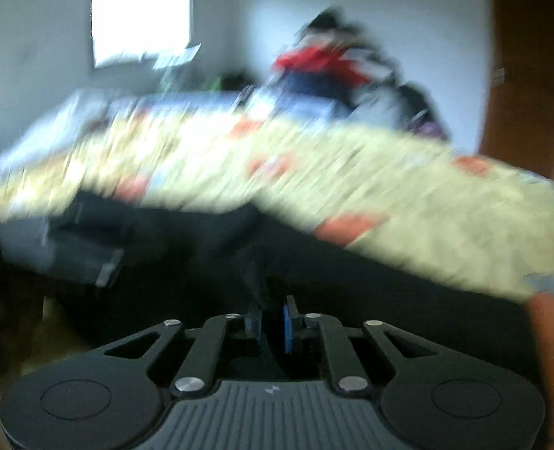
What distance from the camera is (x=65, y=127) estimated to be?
0.867 metres

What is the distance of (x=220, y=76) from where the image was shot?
2549 mm

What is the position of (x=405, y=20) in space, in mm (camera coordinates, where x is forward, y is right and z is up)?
(1635, 1045, 1676)

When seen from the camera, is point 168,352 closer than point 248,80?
Yes

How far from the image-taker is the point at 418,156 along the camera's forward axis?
466 millimetres

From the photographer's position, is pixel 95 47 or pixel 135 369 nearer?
pixel 135 369

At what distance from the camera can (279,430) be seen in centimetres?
4.2

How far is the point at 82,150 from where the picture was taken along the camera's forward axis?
581mm

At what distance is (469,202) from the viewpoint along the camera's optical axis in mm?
313

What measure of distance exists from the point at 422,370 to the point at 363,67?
6.956ft

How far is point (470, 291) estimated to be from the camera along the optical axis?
0.174m

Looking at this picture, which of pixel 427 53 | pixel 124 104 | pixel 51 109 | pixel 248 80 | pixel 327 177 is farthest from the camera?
pixel 248 80

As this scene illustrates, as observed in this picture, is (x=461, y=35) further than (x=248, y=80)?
No

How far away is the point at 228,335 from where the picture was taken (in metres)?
0.082

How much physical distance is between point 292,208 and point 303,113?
0.822m

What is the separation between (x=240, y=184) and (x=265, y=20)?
2.746 meters

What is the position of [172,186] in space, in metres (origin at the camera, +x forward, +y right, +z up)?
(0.369, -0.146, 0.055)

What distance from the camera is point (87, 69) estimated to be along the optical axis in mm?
1532

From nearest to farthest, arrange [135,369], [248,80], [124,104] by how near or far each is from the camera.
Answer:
[135,369] < [124,104] < [248,80]

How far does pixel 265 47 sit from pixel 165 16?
1053 millimetres

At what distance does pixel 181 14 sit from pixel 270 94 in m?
2.056

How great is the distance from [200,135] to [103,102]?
3.183ft

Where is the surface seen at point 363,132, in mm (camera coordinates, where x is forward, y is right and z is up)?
(593, 198, 212)
